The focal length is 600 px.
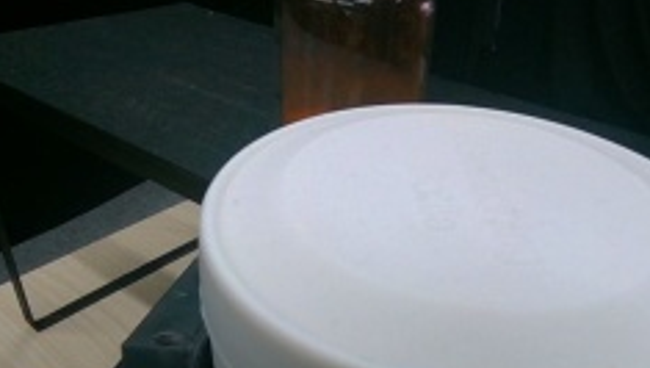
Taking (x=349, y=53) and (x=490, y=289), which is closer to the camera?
(x=490, y=289)

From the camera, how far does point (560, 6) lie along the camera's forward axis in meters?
2.073

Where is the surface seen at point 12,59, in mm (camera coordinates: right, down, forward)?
(-185, -73, 385)

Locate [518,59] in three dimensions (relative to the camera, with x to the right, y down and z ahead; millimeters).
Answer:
(705, -450, 2180)

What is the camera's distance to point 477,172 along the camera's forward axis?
0.077m

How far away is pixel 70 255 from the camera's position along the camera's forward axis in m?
0.579

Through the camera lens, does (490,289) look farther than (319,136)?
No

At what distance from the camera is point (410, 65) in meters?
0.218

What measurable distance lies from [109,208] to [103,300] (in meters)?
1.211

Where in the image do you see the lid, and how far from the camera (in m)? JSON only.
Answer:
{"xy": [477, 244], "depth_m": 0.064}

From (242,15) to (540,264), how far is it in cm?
182.9

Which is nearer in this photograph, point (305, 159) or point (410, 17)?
point (305, 159)

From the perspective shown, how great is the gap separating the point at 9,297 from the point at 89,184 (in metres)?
1.178

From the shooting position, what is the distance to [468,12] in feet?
5.312

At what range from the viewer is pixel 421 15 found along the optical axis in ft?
0.693

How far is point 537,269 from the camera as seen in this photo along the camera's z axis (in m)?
0.060

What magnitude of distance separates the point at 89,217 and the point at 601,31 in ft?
5.627

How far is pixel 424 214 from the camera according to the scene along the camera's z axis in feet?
0.224
